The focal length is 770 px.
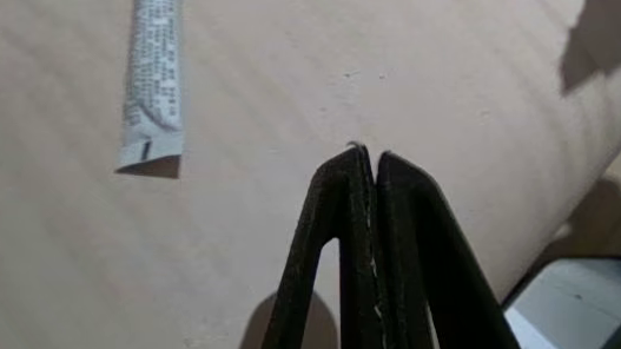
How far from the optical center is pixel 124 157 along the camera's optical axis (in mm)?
187

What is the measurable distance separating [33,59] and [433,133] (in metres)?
0.104

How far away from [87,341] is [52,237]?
26 millimetres

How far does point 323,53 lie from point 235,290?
0.065m

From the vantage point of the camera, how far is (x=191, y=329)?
0.179 meters

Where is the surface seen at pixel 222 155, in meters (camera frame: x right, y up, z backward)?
(-0.022, 0.005, -0.191)

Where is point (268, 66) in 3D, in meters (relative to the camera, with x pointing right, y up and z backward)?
(-0.011, 0.028, -0.197)

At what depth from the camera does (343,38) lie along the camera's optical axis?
202 mm

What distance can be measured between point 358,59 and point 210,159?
0.154ft

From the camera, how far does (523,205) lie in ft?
0.699

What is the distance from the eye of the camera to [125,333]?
0.178 m

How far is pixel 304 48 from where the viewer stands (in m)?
0.200

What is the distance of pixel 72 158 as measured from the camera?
18.8 centimetres

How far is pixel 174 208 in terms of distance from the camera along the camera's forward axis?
187mm

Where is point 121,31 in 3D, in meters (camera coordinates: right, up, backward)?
(-0.048, 0.036, -0.196)

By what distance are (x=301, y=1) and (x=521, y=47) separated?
6.3 cm

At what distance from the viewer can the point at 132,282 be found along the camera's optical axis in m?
0.181

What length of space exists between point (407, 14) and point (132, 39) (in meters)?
0.072
